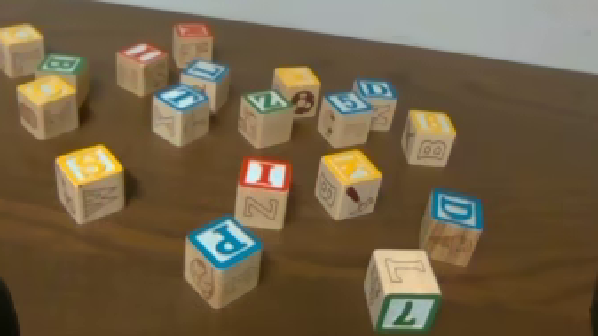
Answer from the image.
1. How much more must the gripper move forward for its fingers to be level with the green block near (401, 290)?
6.0 in
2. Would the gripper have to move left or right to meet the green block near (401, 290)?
right
